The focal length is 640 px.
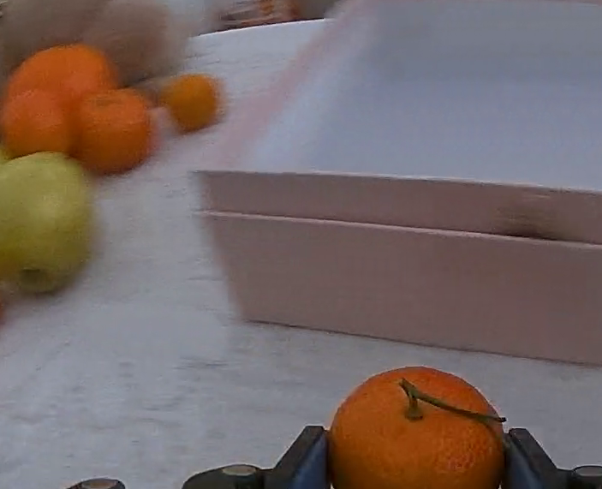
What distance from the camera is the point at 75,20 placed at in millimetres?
388

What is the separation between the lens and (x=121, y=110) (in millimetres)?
340

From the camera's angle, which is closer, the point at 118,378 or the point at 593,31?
the point at 118,378

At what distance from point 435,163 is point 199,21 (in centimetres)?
140.5

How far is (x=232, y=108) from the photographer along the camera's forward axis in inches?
15.19

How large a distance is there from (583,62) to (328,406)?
0.768 ft

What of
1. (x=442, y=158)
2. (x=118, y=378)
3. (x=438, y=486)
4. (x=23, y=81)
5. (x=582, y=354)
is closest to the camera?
(x=438, y=486)

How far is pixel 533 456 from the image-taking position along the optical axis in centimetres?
10.3

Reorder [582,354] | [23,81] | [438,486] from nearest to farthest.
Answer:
[438,486] < [582,354] < [23,81]

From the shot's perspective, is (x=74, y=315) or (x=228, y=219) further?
(x=74, y=315)

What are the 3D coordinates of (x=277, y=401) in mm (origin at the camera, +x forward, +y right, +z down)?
(206, -8, 51)

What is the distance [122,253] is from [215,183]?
0.110 metres

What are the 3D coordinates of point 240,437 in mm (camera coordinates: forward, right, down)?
(198, -21, 61)

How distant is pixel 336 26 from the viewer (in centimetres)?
29.2

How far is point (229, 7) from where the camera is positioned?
5.309 feet

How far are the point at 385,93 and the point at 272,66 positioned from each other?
0.102m

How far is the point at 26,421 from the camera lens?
0.224 meters

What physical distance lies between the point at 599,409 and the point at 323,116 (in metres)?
0.180

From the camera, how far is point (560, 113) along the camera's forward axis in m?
0.303

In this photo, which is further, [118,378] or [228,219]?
[118,378]

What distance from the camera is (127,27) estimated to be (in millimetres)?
388

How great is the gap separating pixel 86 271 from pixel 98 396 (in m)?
0.079

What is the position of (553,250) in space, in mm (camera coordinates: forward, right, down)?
(163, 68, 1)
